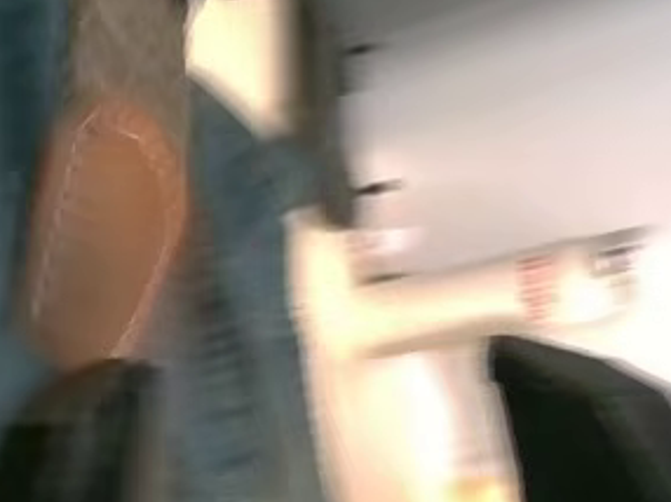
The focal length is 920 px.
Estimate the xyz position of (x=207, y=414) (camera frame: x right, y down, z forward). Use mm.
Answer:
(-48, 60, 334)

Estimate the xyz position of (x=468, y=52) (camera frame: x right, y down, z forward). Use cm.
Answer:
(12.6, -19.0, 93.1)

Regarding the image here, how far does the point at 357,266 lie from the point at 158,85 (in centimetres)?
64.0

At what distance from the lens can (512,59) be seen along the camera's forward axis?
36.37 inches

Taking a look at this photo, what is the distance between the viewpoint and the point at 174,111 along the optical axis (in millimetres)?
119

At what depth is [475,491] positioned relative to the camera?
516 millimetres

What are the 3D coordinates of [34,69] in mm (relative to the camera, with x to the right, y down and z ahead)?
(-83, -50, 253)

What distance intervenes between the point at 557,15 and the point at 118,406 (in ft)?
2.974

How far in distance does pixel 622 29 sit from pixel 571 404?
0.895 metres

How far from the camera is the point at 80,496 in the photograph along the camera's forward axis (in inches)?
2.63

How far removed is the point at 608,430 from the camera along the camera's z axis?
0.251 ft

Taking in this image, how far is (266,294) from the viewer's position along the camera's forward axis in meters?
0.433

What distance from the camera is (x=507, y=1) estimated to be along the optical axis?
0.932 meters

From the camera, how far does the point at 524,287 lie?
2.239ft

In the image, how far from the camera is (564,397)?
84 mm
